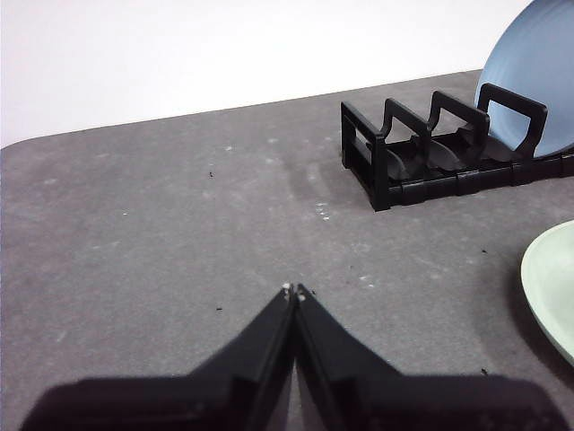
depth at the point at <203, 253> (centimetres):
37.2
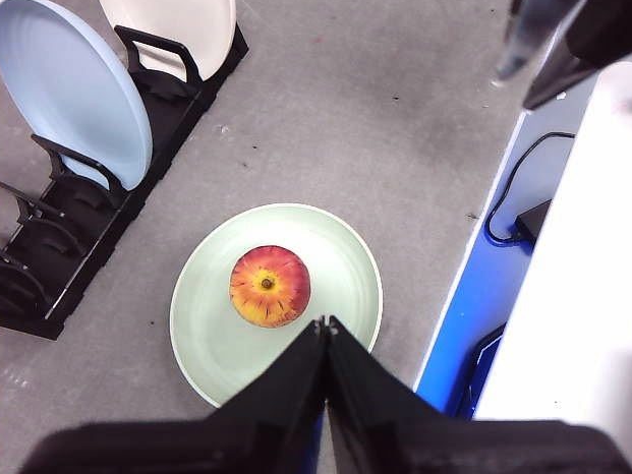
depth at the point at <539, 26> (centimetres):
20.6
